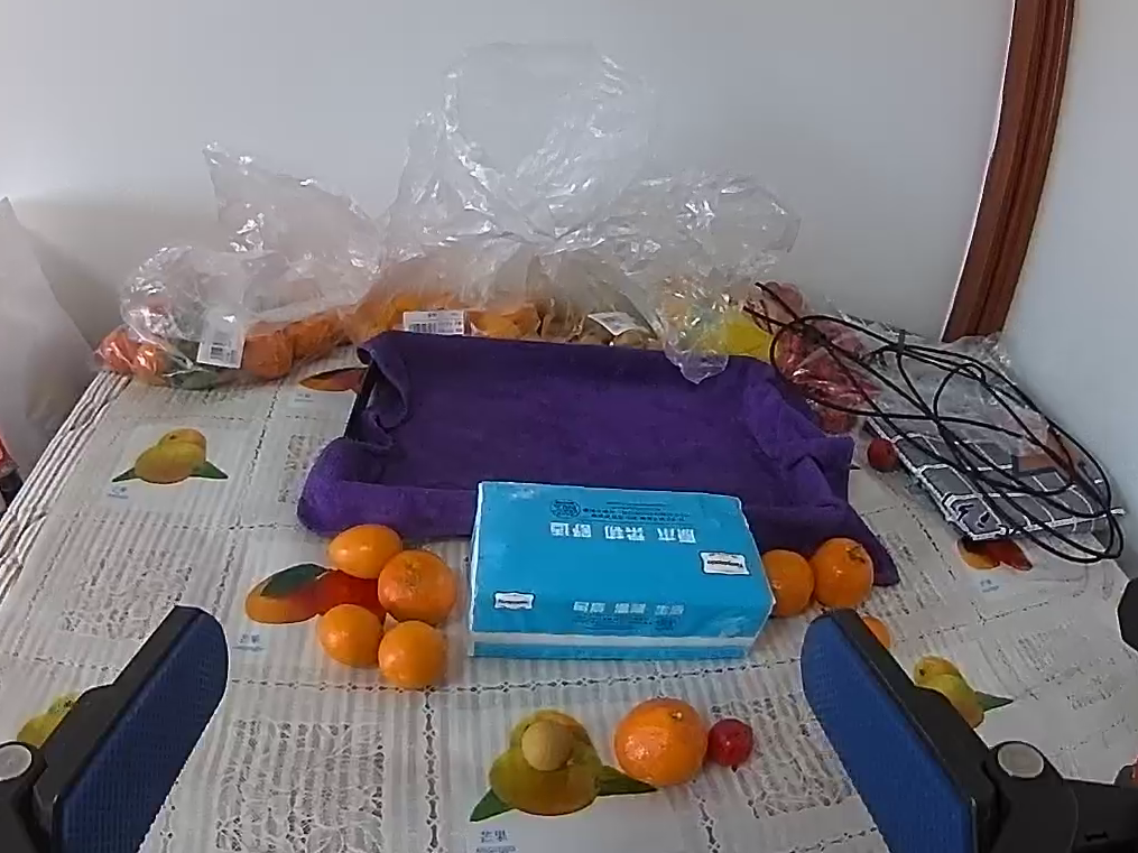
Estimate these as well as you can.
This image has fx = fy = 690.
Input: True or false: from the camera, it is false that the small pale round fruit located at x=549, y=743 is right of the small red fruit located at x=730, y=738?
Output: true
Input: If I poke the right side of the small pale round fruit located at x=549, y=743, as seen in the image, does it move closer to the small red fruit located at x=730, y=738?
Output: no
